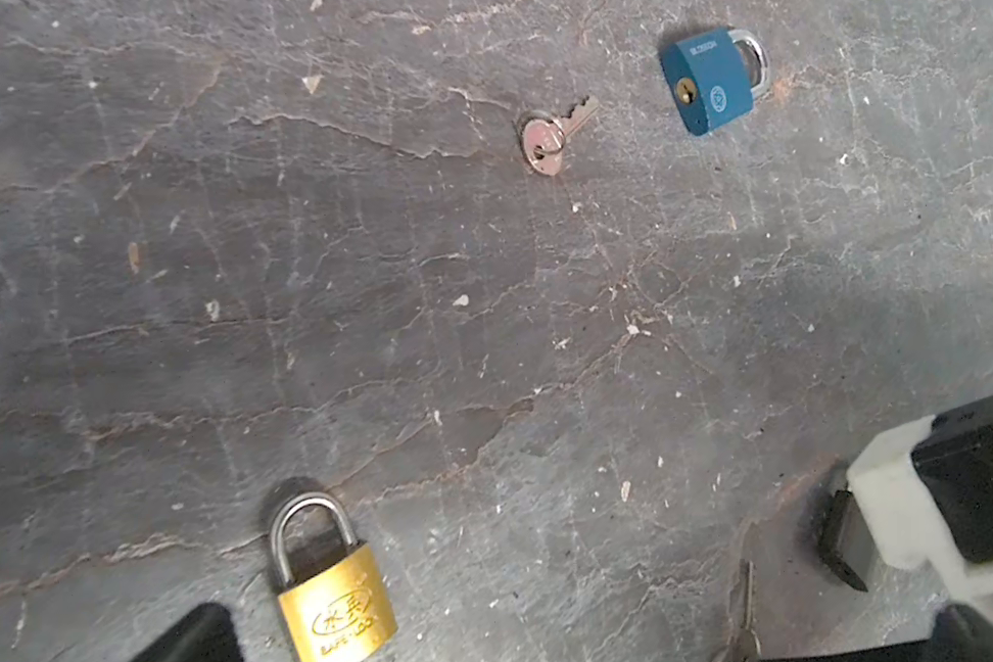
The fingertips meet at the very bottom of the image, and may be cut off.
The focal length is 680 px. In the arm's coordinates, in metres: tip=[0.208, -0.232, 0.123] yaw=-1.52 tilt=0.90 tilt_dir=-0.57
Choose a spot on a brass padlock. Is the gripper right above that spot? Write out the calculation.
Brass padlock: at (336, 606)
Where the gripper would land: (316, 543)
Gap right in the picture: about 0.003 m
Gap up in the picture: about -0.014 m
Picture right, in the arm's axes = (cos(yaw), sin(yaw)) = (cos(-1.52), sin(-1.52)) = (0.051, -0.999)
Picture up, in the arm's axes = (-sin(yaw), cos(yaw)) = (0.999, 0.051)
Move = gap right * picture right + gap up * picture up = 0.003 * (0.051, -0.999) + (-0.014) * (0.999, 0.051) = (-0.014, -0.004) m
Goal = tip + move = (0.208, -0.232) + (-0.014, -0.004) = (0.194, -0.236) m
Distance to move = sqrt((-0.014)^2 + (-0.004)^2) = 0.015 m
Lined up (within 0.02 m)? 0.015 < 0.02, so yes
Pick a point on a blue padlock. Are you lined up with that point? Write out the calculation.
Blue padlock: at (718, 83)
Where the gripper would land: (316, 543)
Gap right in the picture: about 0.149 m
Gap up in the picture: about 0.161 m
Picture right, in the arm's axes = (cos(yaw), sin(yaw)) = (cos(-1.52), sin(-1.52)) = (0.051, -0.999)
Picture up, in the arm's axes = (-sin(yaw), cos(yaw)) = (0.999, 0.051)
Move = gap right * picture right + gap up * picture up = 0.149 * (0.051, -0.999) + 0.161 * (0.999, 0.051) = (0.168, -0.141) m
Goal = tip + move = (0.208, -0.232) + (0.168, -0.141) = (0.376, -0.373) m
Distance to move = sqrt(0.168^2 + (-0.141)^2) = 0.219 m
Lined up (within 0.02 m)? 0.219 >= 0.02, so no
